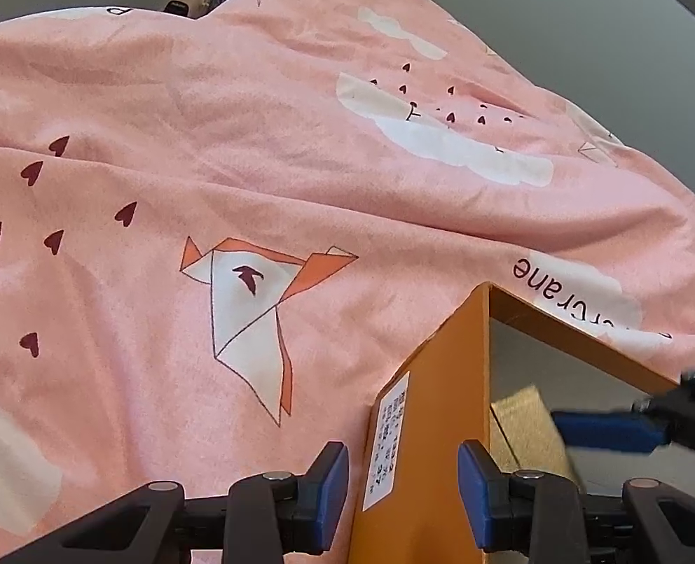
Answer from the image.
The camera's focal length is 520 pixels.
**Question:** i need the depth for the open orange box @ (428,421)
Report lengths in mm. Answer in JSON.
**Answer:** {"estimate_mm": 208}

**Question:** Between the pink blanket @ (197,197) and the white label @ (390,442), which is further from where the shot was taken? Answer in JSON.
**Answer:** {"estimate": "pink blanket"}

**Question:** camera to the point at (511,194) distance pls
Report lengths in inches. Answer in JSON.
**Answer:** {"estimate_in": 16.5}

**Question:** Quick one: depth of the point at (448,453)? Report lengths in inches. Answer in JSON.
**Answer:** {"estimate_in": 7.0}

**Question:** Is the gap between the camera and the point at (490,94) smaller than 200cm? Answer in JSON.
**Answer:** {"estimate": true}

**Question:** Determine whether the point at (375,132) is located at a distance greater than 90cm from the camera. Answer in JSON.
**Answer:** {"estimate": false}

